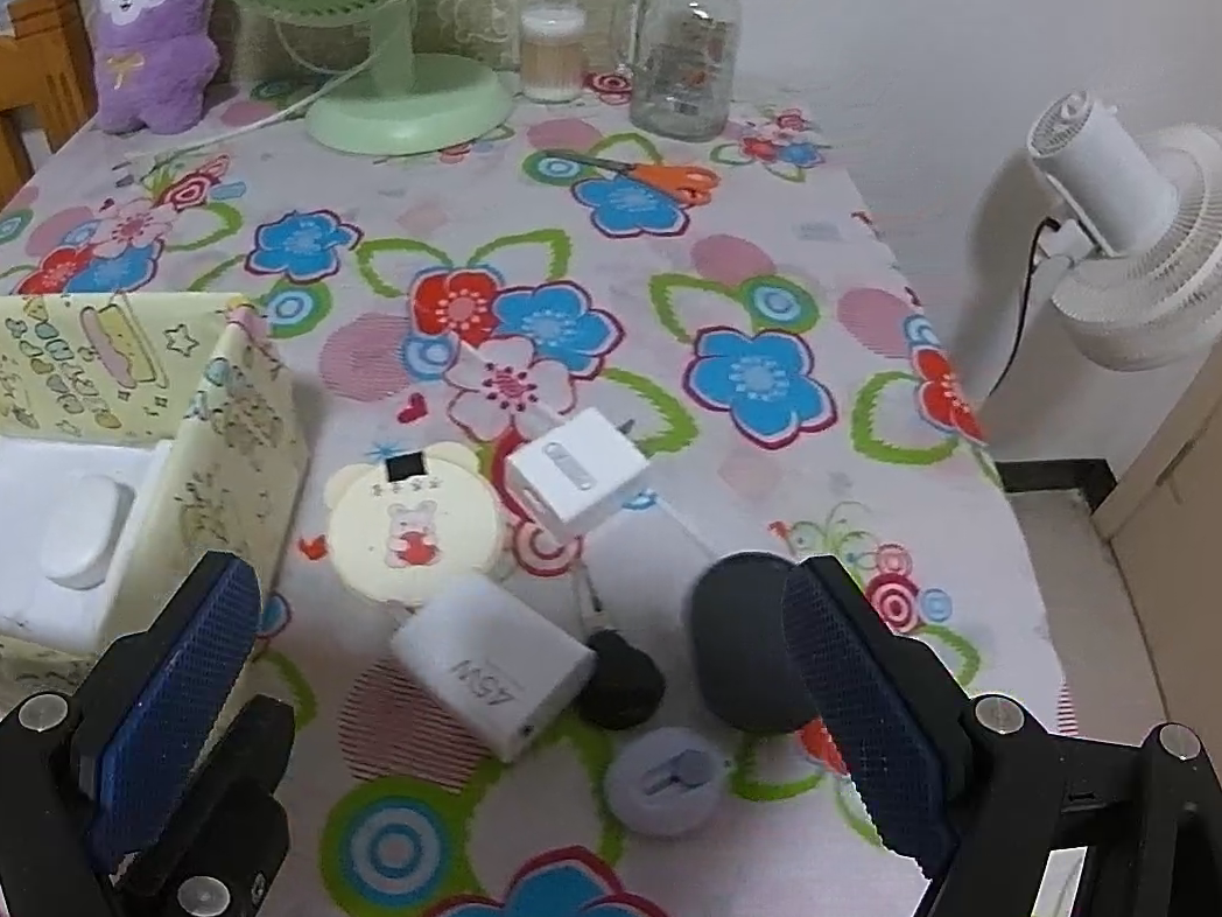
Which vertical edge of the picture, right or left, is furthest from the yellow printed fabric basket located at (246, 421)?

right

After a quarter turn clockwise of the image, which of the small black knob located at (619, 690) or the cream bear-shaped disc located at (415, 532) lies closer to the left edge?

the small black knob

With x increasing rightward in the image, would sorting the list [the cream bear-shaped disc located at (415, 532), the grey cap located at (666, 783)] by ascending x leave it unchanged?

yes

Reading the scene right to left like a line of text, which comes first, the dark oval puck located at (742, 655) or the cream bear-shaped disc located at (415, 532)?

the dark oval puck

